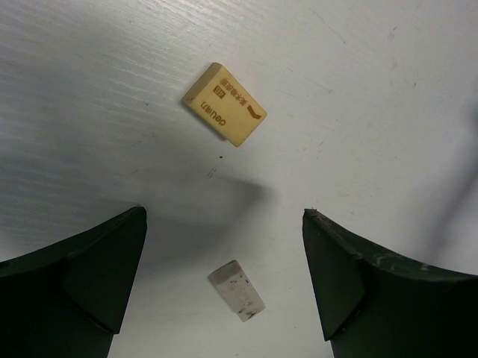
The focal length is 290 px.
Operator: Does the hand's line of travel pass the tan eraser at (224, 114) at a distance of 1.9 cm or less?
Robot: no
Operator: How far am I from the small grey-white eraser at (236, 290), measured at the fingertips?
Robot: Something like 7.4 cm.
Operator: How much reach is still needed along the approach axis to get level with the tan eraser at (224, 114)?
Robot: Roughly 2.4 cm.
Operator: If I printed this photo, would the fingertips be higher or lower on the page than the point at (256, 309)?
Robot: The fingertips are higher in the photo.
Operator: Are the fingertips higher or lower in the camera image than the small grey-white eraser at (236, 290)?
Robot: In the camera image, the fingertips appear higher than the small grey-white eraser at (236, 290).
